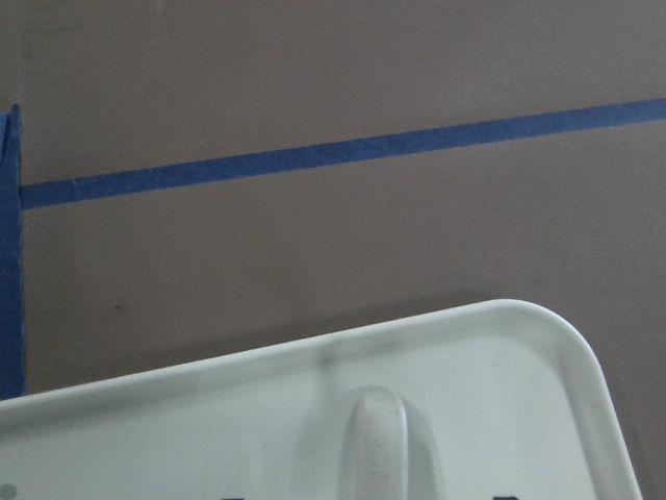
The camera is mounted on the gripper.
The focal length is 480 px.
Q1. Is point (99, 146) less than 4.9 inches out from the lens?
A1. No.

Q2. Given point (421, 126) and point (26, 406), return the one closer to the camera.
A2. Point (26, 406) is nearer.

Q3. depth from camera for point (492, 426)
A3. Approximately 7.0 inches.

